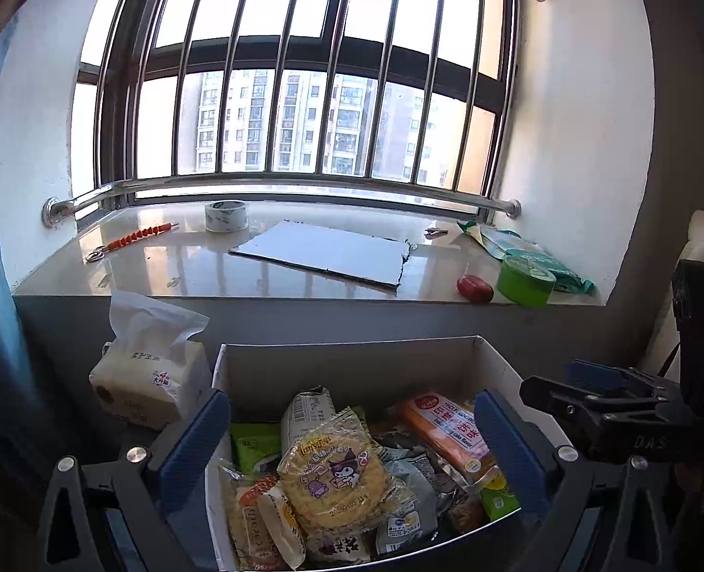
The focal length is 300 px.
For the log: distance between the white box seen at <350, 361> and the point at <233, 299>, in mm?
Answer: The white box seen at <350, 361> and the point at <233, 299> sit about 162 millimetres from each other.
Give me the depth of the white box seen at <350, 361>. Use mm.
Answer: By my estimate, the white box seen at <350, 361> is 299 millimetres from the camera.
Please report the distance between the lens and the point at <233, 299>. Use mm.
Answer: The point at <233, 299> has a depth from the camera of 344 millimetres.
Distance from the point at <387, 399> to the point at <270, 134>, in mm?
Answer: Measured in 3D, the distance from the point at <270, 134> to the point at <387, 399> is 645 millimetres.
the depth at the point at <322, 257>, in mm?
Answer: From the viewpoint of this photo, the point at <322, 257> is 474 millimetres away.
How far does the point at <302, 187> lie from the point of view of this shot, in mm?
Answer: The point at <302, 187> is at a depth of 826 millimetres.
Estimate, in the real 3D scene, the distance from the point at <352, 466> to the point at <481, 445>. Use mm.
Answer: In the real scene, the point at <352, 466> and the point at <481, 445> are separated by 119 millimetres, point to point.
